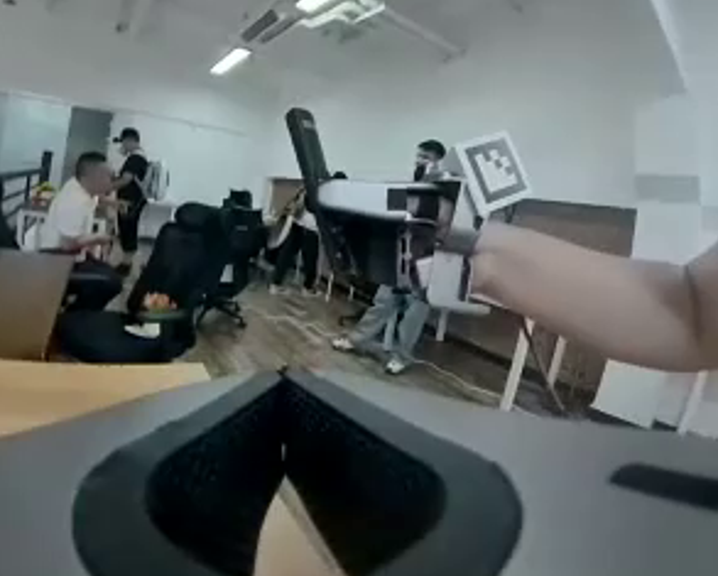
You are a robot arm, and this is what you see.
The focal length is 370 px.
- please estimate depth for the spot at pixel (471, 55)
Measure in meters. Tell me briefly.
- In this image, the depth of the spot at pixel (471, 55) is roughly 2.975 meters.
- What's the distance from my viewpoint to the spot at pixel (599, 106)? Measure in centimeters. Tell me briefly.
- The depth of the spot at pixel (599, 106) is 229.7 centimeters.
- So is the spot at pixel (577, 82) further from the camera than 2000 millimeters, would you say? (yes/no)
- Yes
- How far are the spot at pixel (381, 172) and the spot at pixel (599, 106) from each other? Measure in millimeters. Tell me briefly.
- Straight-line distance, the spot at pixel (381, 172) to the spot at pixel (599, 106): 2301 millimeters.
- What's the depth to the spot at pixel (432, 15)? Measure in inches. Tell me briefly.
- From the viewpoint of this photo, the spot at pixel (432, 15) is 118.8 inches away.
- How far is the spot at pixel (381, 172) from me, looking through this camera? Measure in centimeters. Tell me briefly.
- From where the picture was taken, the spot at pixel (381, 172) is about 404.2 centimeters away.
